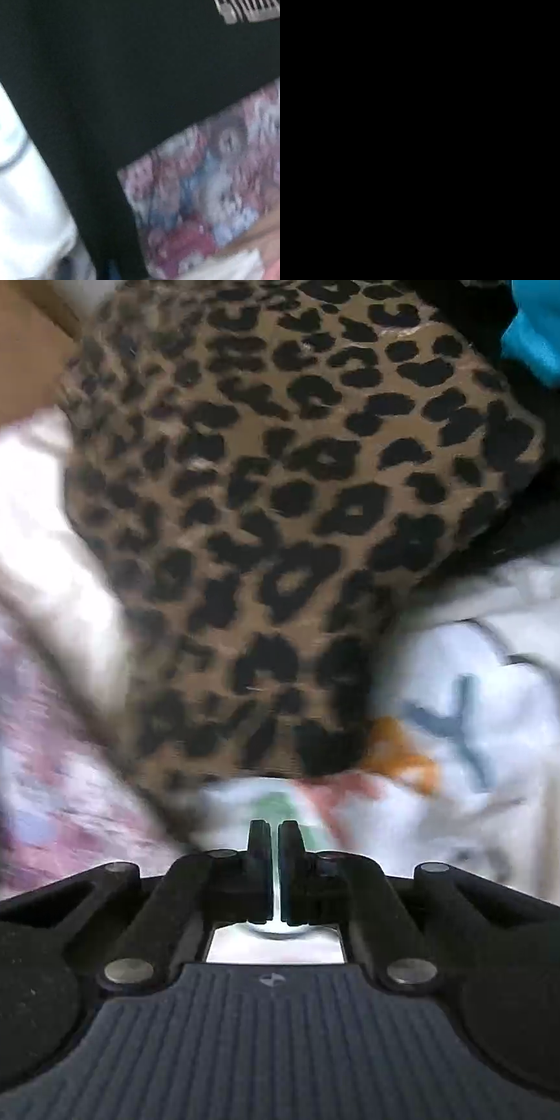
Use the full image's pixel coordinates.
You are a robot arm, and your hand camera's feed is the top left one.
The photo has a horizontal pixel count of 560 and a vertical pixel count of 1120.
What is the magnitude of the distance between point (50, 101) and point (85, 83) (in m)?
0.020

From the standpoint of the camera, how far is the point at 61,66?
13.5 cm

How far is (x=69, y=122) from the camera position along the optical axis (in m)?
0.134

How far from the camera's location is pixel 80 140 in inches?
5.41

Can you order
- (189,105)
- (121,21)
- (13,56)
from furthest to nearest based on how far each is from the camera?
(189,105)
(121,21)
(13,56)

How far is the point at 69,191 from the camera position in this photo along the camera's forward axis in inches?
5.27

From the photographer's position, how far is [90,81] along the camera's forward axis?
14.7cm

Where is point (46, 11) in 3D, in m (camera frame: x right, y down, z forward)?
(-0.036, -0.053, 0.131)

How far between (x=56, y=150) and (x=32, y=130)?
13 mm

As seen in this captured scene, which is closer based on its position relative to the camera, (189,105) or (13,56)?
(13,56)

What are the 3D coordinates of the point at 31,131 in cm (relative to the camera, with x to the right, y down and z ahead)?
(-4.2, -0.4, 13.0)

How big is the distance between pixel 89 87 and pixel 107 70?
0.046 ft

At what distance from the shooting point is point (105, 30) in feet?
0.506

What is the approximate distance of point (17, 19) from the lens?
0.122 meters

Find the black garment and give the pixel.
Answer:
(46, 41)

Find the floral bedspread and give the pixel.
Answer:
(233, 158)

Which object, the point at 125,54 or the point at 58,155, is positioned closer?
the point at 58,155

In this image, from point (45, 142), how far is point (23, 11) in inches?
2.09

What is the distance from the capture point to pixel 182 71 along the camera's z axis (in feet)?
0.632
